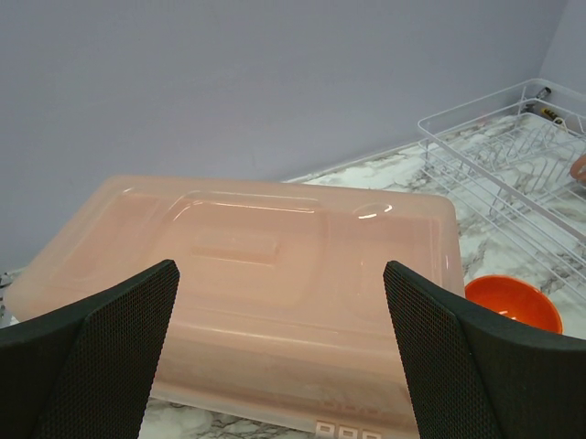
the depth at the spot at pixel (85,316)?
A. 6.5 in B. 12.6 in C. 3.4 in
C. 3.4 in
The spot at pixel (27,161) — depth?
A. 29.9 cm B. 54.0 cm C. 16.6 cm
B. 54.0 cm
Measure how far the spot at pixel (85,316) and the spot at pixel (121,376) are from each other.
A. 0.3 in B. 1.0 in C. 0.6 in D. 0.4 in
B. 1.0 in
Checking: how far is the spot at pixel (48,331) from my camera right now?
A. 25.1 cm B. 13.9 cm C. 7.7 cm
C. 7.7 cm
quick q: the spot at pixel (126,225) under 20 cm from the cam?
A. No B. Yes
A. No
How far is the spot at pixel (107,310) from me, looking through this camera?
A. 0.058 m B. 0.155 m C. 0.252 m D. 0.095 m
D. 0.095 m
